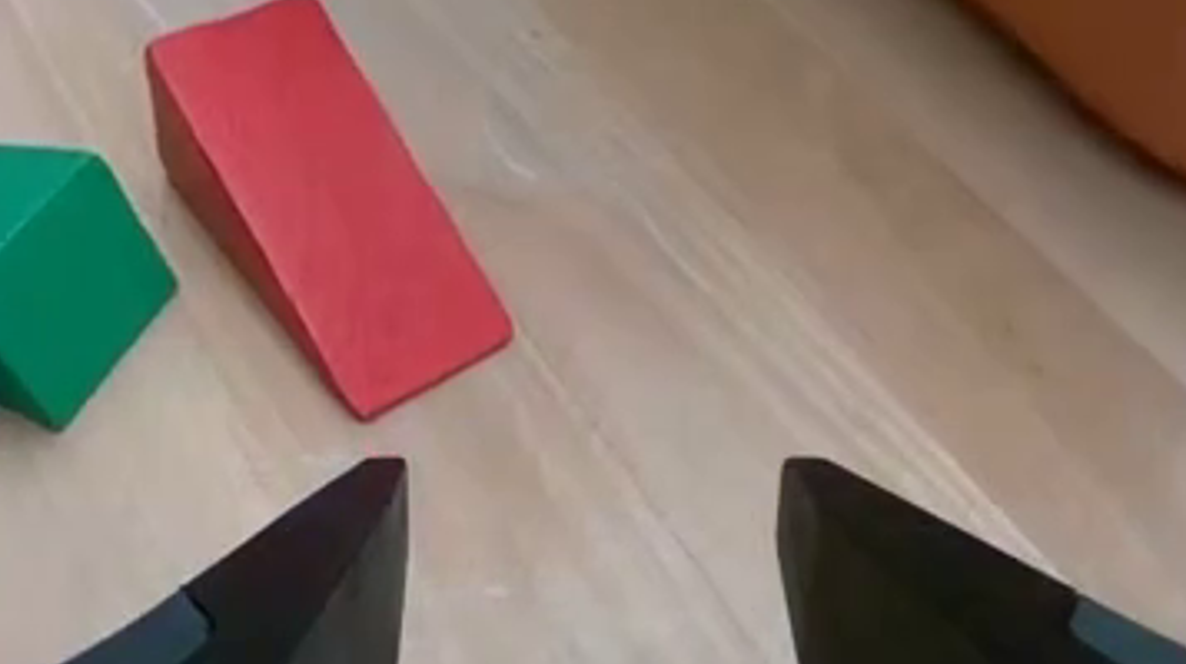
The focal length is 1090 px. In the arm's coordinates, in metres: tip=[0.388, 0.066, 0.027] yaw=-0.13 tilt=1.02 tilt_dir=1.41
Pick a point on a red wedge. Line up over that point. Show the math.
Red wedge: at (327, 200)
Going straight down, the gripper lands at: (565, 632)
Gap right in the picture ≈ -0.035 m
Gap up in the picture ≈ 0.059 m
Picture right, in the arm's axes = (cos(yaw), sin(yaw)) = (cos(-0.13), sin(-0.13)) = (0.992, -0.130)
Picture up, in the arm's axes = (-sin(yaw), cos(yaw)) = (0.130, 0.992)
Move = gap right × picture right + gap up × picture up = -0.035 × (0.992, -0.130) + 0.059 × (0.130, 0.992) = (-0.027, 0.063) m
Goal = tip + move = (0.388, 0.066) + (-0.027, 0.063) = (0.361, 0.129) m
Distance to move = √((-0.027)² + 0.063²) = 0.069 m
Already lined up (within 0.02 m)? 0.069 ≥ 0.02, so no
